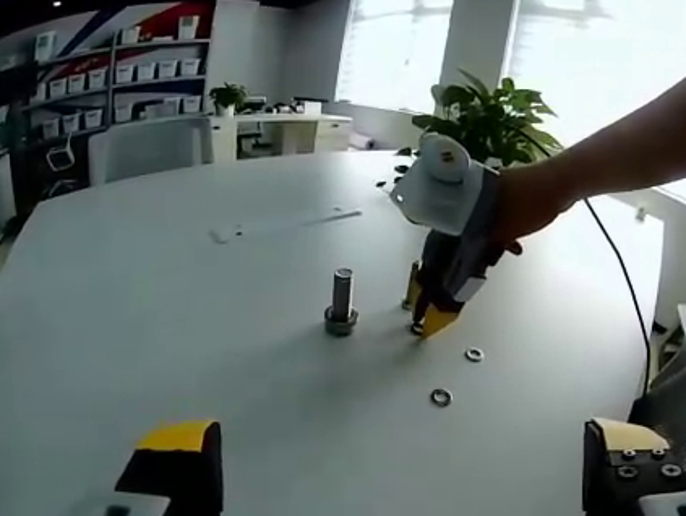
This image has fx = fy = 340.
<question>How far off is the surface at [205, 383] from whoever took this picture?</question>
<answer>Around 280 millimetres</answer>
<question>Estimate the distance from the camera to the surface at [261, 309].</question>
<answer>Around 390 millimetres</answer>
<question>Which object, the surface at [372, 195] or the surface at [299, 65], has more distance to the camera?</question>
<answer>The surface at [299, 65]</answer>
<question>Find the depth of the surface at [234, 57].</question>
<answer>Around 4384 millimetres</answer>
<question>Tell me how much more distant the surface at [524, 44] is than the surface at [154, 442].</question>
<answer>Around 2013 millimetres</answer>
<question>distance the surface at [524, 44] and the surface at [372, 195]</question>
<answer>Around 2418 millimetres</answer>
